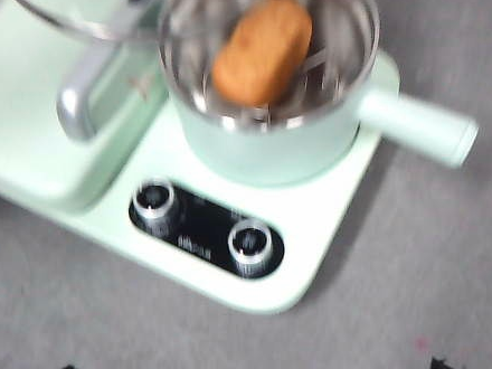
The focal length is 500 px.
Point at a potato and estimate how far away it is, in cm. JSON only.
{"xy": [262, 50], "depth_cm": 35.2}
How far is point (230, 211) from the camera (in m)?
0.403
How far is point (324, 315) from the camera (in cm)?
42.6
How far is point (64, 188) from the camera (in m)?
0.392
